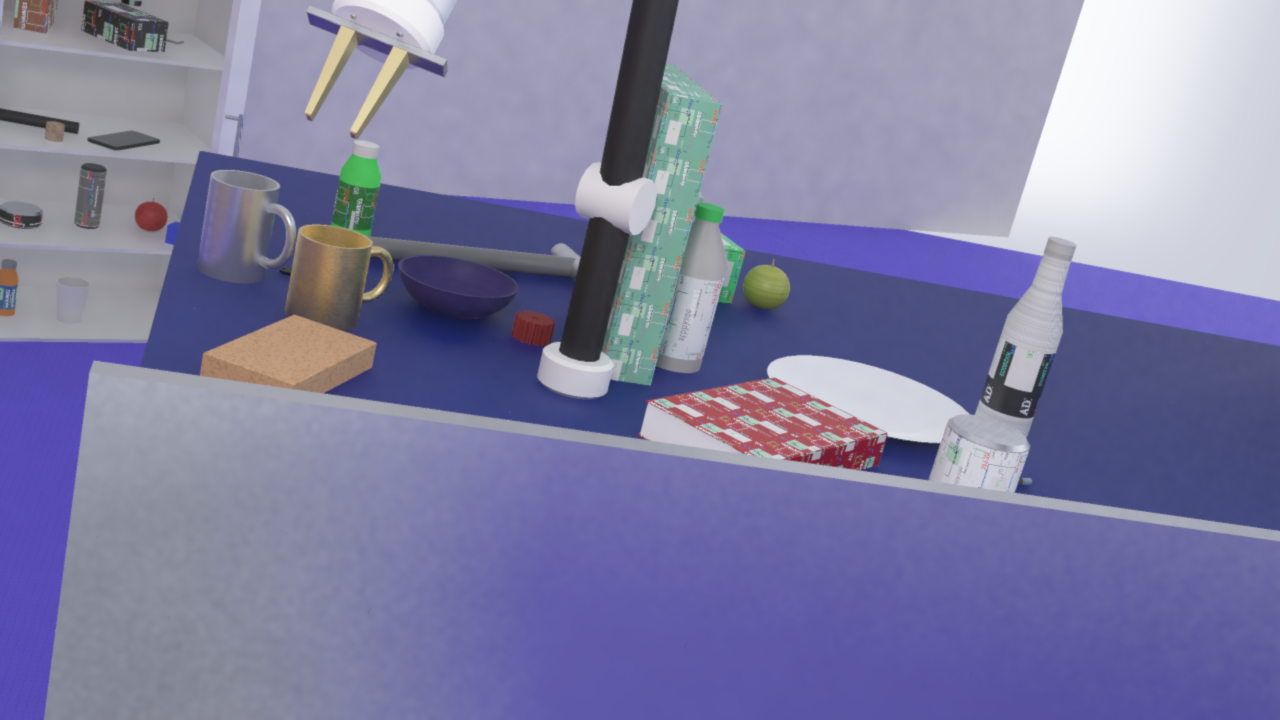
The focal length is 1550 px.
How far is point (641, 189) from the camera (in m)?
1.452
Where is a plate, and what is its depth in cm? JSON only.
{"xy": [871, 395], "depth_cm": 173.2}
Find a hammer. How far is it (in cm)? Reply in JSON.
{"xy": [499, 260], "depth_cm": 184.2}
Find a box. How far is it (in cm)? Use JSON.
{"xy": [291, 356], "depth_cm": 136.6}
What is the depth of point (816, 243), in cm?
587.2
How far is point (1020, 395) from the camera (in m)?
1.651
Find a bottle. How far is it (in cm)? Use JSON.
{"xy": [358, 189], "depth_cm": 180.9}
